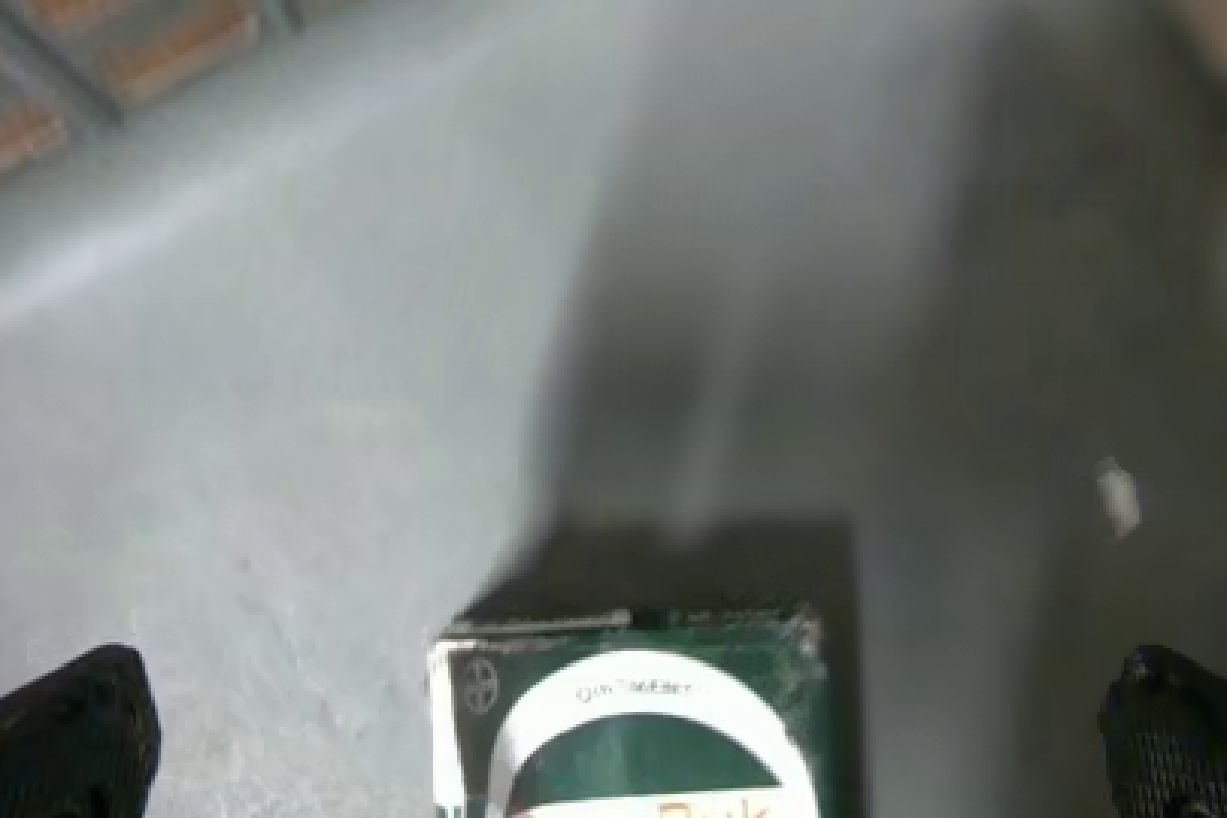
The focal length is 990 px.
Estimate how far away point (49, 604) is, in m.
0.173
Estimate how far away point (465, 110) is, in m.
0.187
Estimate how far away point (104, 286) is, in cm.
18.0
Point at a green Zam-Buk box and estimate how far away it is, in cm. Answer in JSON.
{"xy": [631, 731], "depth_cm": 14.7}
